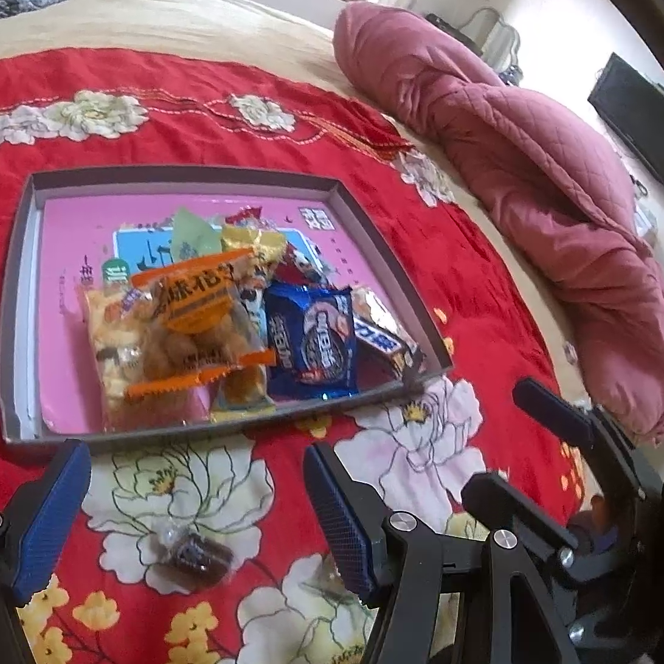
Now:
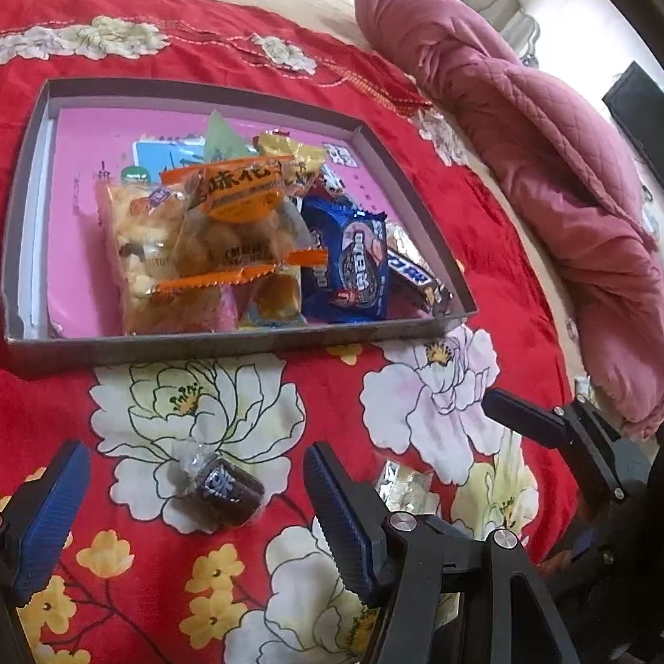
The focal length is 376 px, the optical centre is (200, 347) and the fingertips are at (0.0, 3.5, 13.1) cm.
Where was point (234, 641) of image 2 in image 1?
out of view
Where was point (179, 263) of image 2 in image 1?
[145, 369]
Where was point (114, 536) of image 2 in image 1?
[102, 596]
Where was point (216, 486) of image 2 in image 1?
[187, 556]
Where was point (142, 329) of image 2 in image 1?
[120, 425]
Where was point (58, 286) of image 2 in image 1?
[49, 384]
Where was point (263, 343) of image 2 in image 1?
[231, 428]
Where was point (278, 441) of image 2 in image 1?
[249, 512]
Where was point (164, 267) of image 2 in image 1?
[135, 370]
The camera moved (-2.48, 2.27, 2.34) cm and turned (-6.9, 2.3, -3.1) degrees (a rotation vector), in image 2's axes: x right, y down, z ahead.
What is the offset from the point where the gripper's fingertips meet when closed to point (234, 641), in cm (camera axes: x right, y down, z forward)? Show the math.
Match in image 1: out of view, so can't triangulate
Estimated depth: about 12.9 cm
Right of the camera: about 1.5 cm
Down from the camera: about 13.1 cm
From the fingertips = (right, down, depth) - fingertips = (1.5, 13.1, 12.9) - (0.0, 3.5, 13.1) = (1.5, 9.6, -0.2) cm
Between the fingers? no
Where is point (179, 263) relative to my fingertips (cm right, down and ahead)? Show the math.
Match in image 1: (145, 369)
Lens distortion: small
With the camera's turn undone = (145, 369) rotated by (6.9, -2.3, 3.1) degrees = (130, 320)
Disparity in y = 320 - 263 = 57 px
Pixels from centre = 320 - 347 = -27 px
Depth = (focal length * move down - pixels from centre * move ahead) / disparity = (376 * 2.27 - (-27) * 2.34) / 57 = (853.52 - (-63.18)) / 57 = 916.7 / 57 = 16.1 cm
Right of the camera = (x - centre x) * depth / focal length = (179 - 200) * 16.1 / 376 = -0.9 cm
Down from the camera = (y - centre y) * depth / focal length = (263 - 347) * 16.1 / 376 = -3.6 cm
From the fingertips = (right, down, depth) - fingertips = (-0.9, -3.6, 16.1) - (0.0, 3.5, 13.1) = (-0.9, -7.1, 3.0) cm
Between the fingers? no
